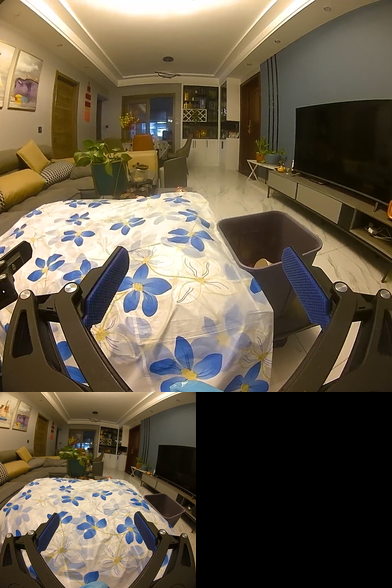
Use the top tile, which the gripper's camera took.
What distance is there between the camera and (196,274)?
28.3cm

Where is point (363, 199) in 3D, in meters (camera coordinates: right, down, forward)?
(1.495, 0.020, 1.176)

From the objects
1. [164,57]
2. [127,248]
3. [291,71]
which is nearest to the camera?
[127,248]

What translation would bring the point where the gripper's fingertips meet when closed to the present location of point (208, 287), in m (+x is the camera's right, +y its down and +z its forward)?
(0.011, 0.103, 0.134)

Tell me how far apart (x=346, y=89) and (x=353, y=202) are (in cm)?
116.7

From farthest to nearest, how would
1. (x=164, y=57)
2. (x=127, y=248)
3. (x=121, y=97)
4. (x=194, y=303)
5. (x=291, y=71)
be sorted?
(x=121, y=97), (x=164, y=57), (x=291, y=71), (x=127, y=248), (x=194, y=303)

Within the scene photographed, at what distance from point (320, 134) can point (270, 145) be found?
1425mm

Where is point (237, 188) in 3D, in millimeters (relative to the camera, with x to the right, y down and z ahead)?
(679, -132, 3016)

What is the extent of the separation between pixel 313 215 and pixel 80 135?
4.245 meters

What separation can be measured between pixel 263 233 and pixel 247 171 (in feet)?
11.712

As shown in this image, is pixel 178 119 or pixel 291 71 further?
pixel 178 119

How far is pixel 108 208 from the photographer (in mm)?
587

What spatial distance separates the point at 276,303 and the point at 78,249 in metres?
0.483

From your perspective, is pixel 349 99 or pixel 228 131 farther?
pixel 228 131

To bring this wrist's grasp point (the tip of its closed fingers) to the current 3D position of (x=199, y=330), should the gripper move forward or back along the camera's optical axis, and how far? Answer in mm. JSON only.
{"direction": "forward", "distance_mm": 77}

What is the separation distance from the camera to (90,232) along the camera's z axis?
41.6 cm

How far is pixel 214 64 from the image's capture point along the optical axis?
3548 millimetres

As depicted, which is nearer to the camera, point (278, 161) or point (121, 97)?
point (278, 161)

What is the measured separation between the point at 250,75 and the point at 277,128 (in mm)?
1772

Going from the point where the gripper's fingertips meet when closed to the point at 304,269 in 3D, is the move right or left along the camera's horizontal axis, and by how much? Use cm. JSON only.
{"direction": "right", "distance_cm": 5.0}

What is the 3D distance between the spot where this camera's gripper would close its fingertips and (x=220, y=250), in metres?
0.234

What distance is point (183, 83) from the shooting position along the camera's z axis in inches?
175.17

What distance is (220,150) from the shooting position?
5018 mm

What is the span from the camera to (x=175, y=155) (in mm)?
3979

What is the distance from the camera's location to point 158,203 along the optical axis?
1.902ft

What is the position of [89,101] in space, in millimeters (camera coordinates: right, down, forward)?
(-2469, -2169, 3387)

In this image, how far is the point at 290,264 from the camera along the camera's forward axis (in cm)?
9.7
